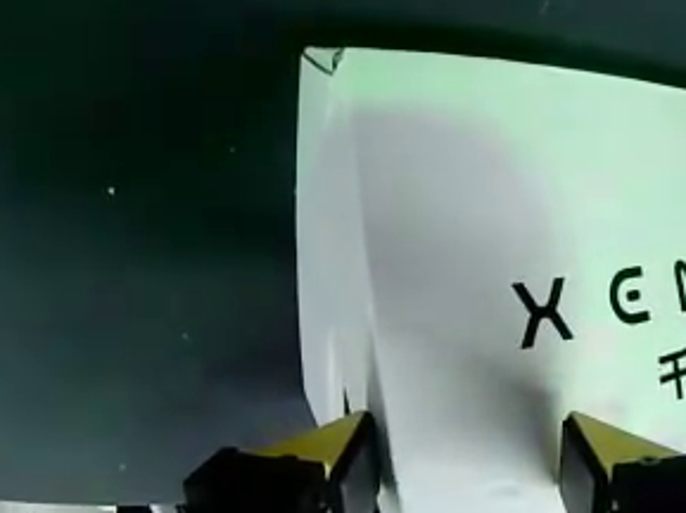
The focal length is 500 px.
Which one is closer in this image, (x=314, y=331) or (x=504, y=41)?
(x=504, y=41)

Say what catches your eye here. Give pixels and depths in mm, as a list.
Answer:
- printed lid [587,269]: 135 mm

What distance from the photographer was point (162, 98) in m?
0.143

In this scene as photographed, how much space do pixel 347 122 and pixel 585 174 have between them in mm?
75

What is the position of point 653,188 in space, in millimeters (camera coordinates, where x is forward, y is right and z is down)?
(145, 104, -23)

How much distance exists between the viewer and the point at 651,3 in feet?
0.496

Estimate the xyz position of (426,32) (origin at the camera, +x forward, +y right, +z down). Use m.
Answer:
(0.148, 0.024, -0.072)

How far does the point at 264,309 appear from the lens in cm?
19.2

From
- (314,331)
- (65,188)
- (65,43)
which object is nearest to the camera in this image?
(65,43)

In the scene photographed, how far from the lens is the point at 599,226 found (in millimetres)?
139

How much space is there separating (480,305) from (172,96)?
0.360 feet

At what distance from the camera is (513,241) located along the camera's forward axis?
13.2 cm

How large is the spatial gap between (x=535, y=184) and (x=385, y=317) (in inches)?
2.32

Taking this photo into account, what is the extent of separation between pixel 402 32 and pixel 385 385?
106 mm

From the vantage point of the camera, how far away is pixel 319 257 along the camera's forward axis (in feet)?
0.514

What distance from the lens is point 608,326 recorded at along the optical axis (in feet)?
0.440

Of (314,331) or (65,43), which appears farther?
(314,331)

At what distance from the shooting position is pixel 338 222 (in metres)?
0.138
